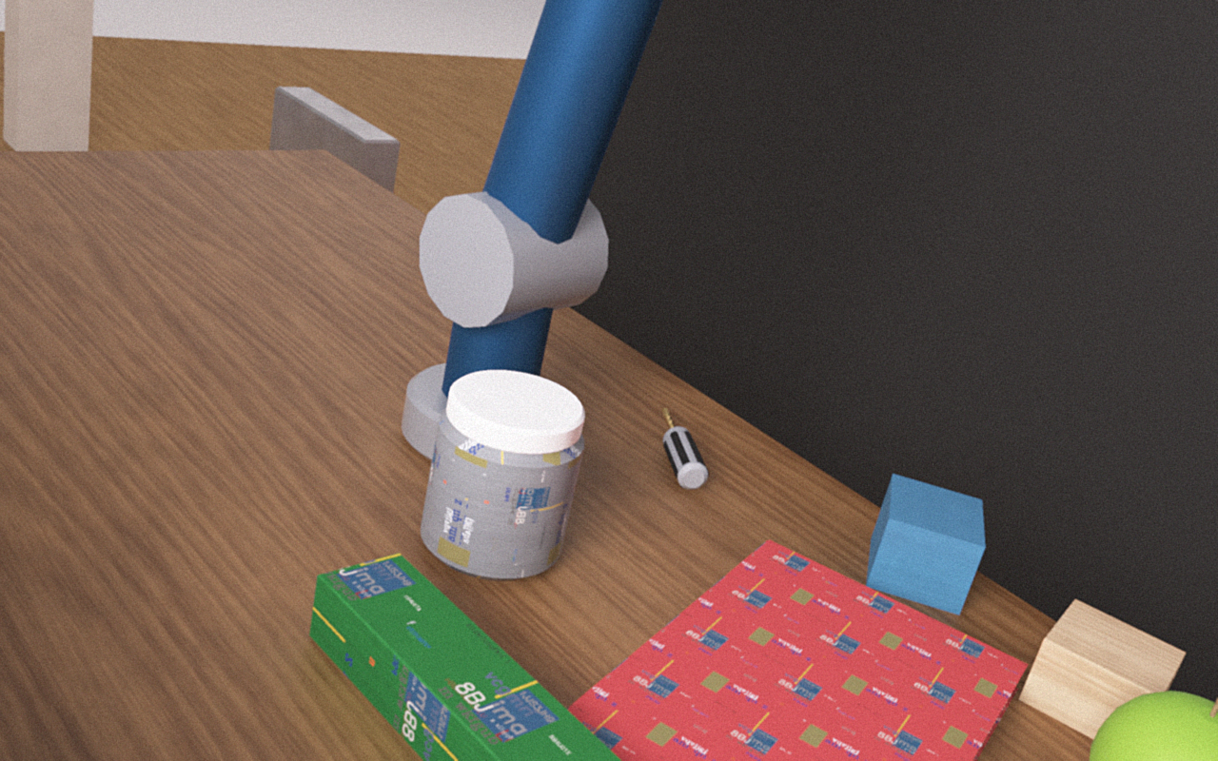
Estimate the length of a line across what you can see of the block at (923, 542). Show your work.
Real size ≈ 6.5 cm
Opposite edges: (875, 528), (979, 560)
Size in the image = √((979 − 875)² + (560 − 528)²) = 109 px
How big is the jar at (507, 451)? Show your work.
Real size ≈ 11.9 cm
Opposite edges: (486, 579), (521, 373)
Size in the image = √((521 − 486)² + (579 − 373)²) = 209 px
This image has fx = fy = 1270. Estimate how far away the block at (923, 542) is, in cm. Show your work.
Depth = focal length × real size / size in the image = 1270 × 6.5 / 109 = 75.7 cm
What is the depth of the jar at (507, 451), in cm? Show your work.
Depth = focal length × real size / size in the image = 1270 × 11.9 / 209 = 72.3 cm
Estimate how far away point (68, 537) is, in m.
0.674
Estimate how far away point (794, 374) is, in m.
1.360
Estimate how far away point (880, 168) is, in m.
1.245
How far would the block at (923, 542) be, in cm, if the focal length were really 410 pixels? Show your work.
Depth = focal length × real size / size in the image = 410 × 6.5 / 109 = 24.4 cm
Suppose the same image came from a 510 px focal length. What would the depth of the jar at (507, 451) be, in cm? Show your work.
Depth = focal length × real size / size in the image = 510 × 11.9 / 209 = 29.0 cm
